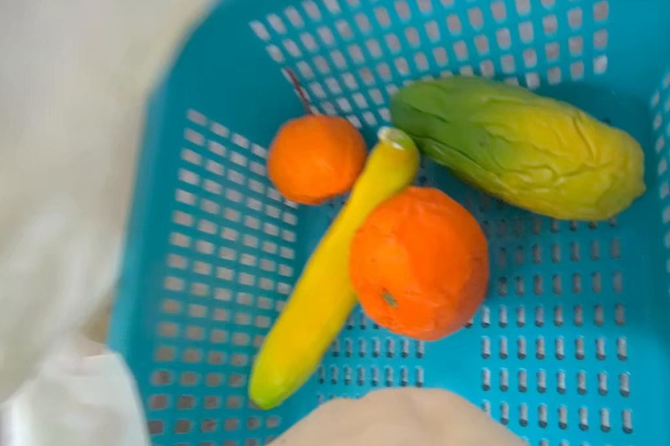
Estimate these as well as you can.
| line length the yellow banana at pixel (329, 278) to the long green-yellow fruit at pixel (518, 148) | 12 centimeters |
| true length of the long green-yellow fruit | 13 centimeters |
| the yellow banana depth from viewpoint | 25 centimeters |
